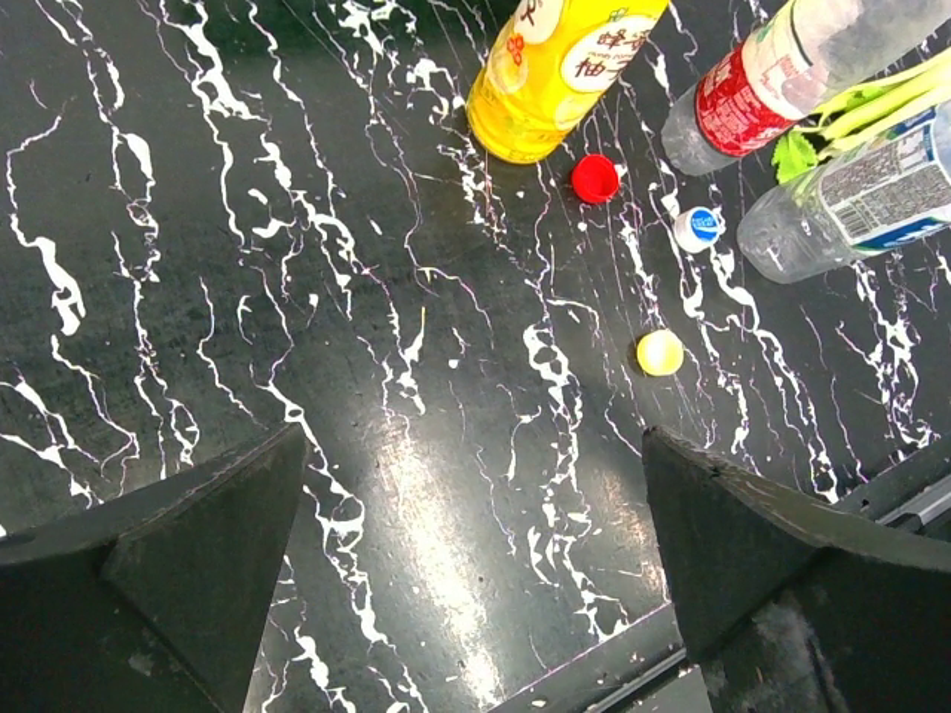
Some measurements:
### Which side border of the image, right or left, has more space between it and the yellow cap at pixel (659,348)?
left

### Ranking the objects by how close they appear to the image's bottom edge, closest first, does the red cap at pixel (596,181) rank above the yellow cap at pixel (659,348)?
no

